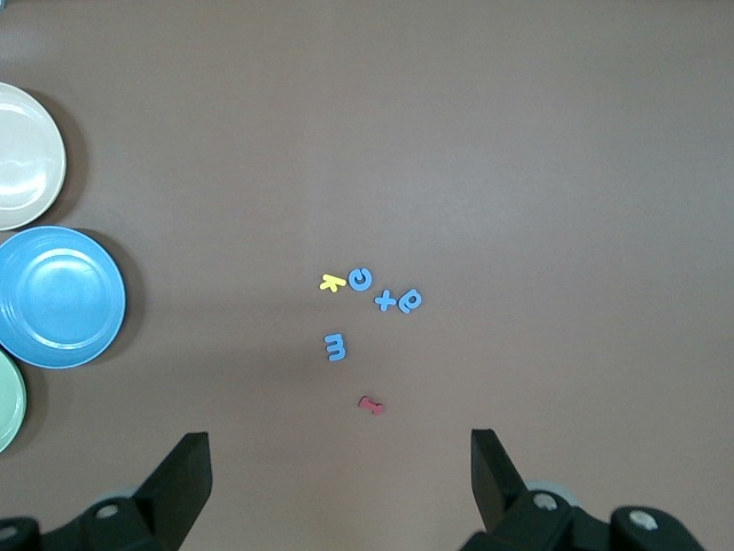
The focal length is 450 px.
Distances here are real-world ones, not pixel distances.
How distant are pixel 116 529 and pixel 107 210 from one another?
2.074 feet

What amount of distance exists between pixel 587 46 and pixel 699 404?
531 millimetres

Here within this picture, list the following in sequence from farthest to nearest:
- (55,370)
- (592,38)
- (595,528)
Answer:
(55,370) > (592,38) > (595,528)

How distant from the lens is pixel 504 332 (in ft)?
2.070

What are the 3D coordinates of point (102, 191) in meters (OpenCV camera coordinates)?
(-0.377, -0.122, 0.621)

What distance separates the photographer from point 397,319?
2.071 ft

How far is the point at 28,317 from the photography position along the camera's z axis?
631mm

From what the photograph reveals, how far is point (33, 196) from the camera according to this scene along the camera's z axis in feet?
2.010

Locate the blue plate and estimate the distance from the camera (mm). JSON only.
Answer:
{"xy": [57, 295], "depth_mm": 629}

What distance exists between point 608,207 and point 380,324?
1.175ft

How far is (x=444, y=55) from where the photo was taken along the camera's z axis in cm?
60.0

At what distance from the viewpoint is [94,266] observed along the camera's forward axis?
62.3 cm

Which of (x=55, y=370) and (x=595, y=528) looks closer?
(x=595, y=528)

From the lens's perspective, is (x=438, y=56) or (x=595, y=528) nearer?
(x=595, y=528)

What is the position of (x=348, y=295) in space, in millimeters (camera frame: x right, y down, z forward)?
(-30, 26, 629)

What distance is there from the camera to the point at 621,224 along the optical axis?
61.6 cm

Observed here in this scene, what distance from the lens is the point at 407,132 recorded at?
61.0 cm

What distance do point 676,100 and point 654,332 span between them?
32.2 centimetres
